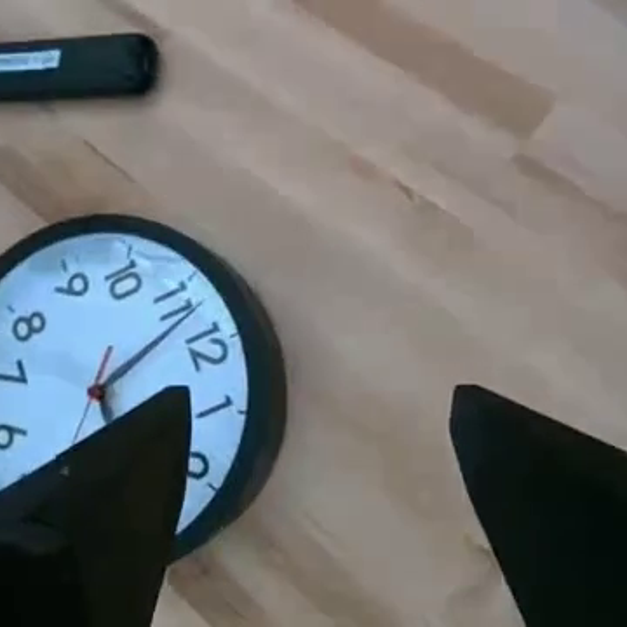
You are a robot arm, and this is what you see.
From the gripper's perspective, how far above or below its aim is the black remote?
That's 78 millimeters up, gripper frame.

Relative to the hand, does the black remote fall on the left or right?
Left, as far as I can tell.

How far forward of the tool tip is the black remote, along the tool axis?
That'd be 301 millimeters.

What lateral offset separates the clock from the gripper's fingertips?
Estimate: 107 millimeters to the left.

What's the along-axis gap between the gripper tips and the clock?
213 millimeters forward.

